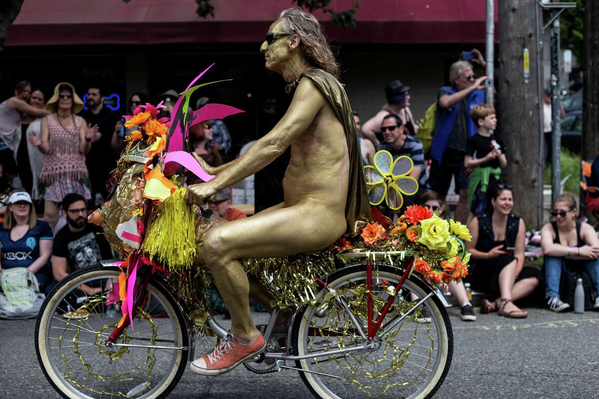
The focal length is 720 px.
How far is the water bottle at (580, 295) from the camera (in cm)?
650.4
